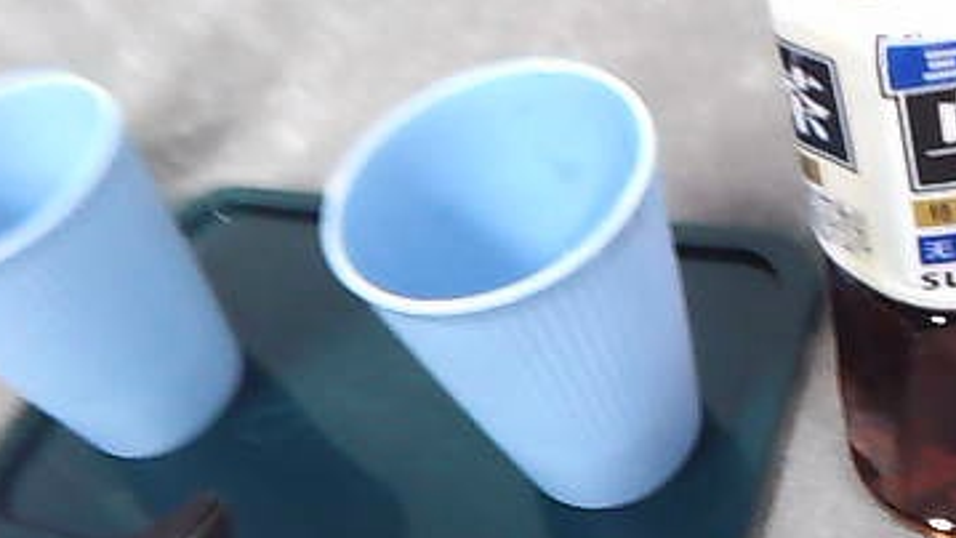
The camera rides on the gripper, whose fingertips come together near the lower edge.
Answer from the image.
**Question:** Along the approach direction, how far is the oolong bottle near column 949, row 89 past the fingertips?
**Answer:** 8.8 centimetres

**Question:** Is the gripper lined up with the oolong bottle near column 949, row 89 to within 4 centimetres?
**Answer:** nope

